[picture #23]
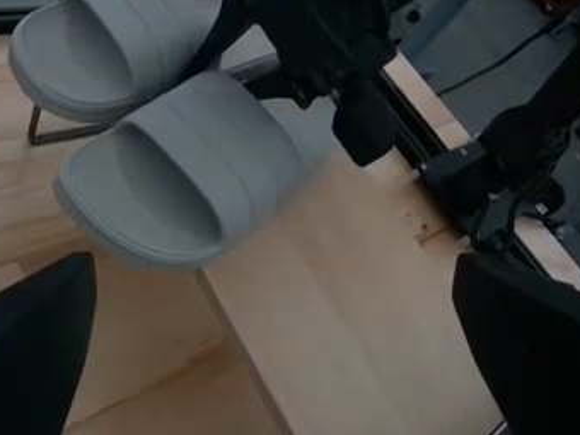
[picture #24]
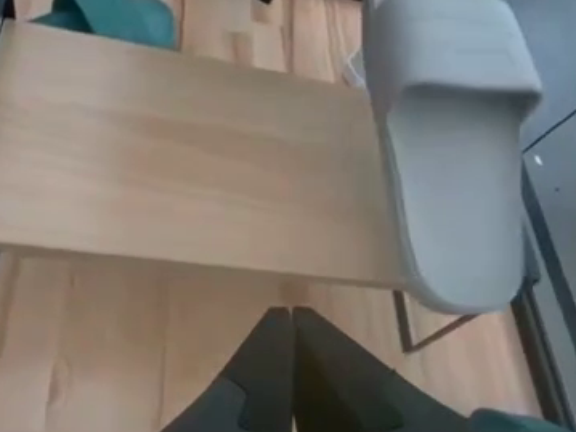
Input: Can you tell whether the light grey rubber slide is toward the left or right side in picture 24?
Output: Right
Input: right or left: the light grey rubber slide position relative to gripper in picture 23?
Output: Left
